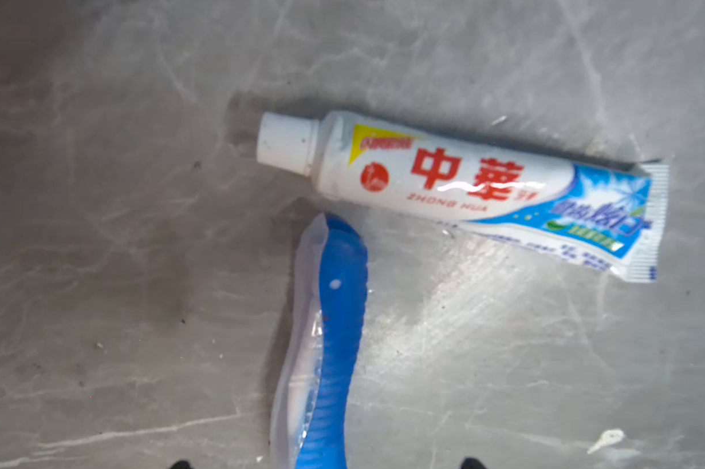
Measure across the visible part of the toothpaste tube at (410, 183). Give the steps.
Real size ≈ 10.3 cm
Opposite edges: (257, 159), (664, 225)
Size in pixels = √((664 - 257)² + (225 - 159)²) = 412 px
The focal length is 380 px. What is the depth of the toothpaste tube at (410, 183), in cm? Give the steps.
Depth = focal length · real size / size in pixels = 380 · 10.3 / 412 = 9.5 cm
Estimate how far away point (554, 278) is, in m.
0.113
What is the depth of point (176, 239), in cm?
11.3
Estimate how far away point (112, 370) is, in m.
0.134
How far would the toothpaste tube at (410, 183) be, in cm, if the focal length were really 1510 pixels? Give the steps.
Depth = focal length · real size / size in pixels = 1510 · 10.3 / 412 = 37.8 cm
